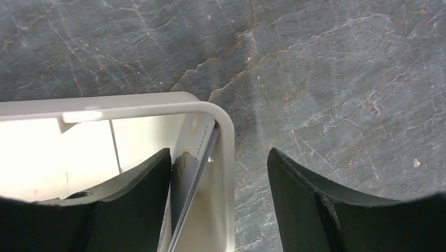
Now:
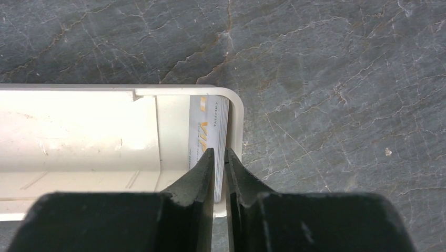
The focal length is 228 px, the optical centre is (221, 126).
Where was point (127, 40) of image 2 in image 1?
[117, 43]
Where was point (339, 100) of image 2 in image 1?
[372, 110]
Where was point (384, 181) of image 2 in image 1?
[410, 193]
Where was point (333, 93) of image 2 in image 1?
[366, 103]
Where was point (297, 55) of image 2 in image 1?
[330, 60]
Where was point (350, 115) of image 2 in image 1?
[381, 126]
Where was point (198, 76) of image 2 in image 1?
[212, 89]
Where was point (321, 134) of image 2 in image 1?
[350, 149]
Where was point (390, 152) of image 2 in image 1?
[418, 163]
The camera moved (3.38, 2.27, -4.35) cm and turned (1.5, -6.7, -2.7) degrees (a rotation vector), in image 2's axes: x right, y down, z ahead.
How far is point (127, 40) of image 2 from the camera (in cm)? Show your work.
Match in image 1: (117, 43)
Lens distortion: small
Corrected for the turn = (117, 43) rotated by (-1.5, 6.7, 2.7) degrees = (152, 49)
Disparity in x = 152 - 127 = 25 px
Pixels from centre = 152 - 221 = -69 px
Depth = (focal length * move right - pixels from centre * move ahead) / disparity = (228 * 3.38 - (-69) * (-4.35)) / 25 = (770.64 - 300.15) / 25 = 470.49 / 25 = 18.8 cm
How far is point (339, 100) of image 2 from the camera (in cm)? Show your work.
Match in image 1: (372, 110)
Lens distortion: small
Corrected for the turn = (372, 110) rotated by (-1.5, 6.7, 2.7) degrees = (414, 123)
Disparity in x = 414 - 339 = 75 px
Pixels from centre = 414 - 221 = 193 px
Depth = (focal length * move right - pixels from centre * move ahead) / disparity = (228 * 3.38 - 193 * (-4.35)) / 75 = (770.64 - (-839.55)) / 75 = 1610.19 / 75 = 21.5 cm
